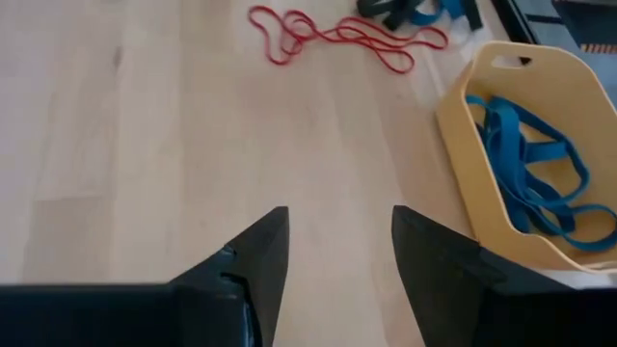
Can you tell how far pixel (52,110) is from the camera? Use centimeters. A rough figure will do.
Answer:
23 cm
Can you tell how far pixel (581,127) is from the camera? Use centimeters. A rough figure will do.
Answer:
31 cm
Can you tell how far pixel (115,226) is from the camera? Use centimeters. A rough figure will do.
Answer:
22 cm
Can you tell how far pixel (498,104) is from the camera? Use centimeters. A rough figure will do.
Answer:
34 cm
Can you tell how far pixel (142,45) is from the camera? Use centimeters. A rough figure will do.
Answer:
28 cm
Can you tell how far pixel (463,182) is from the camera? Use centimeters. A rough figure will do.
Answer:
29 cm
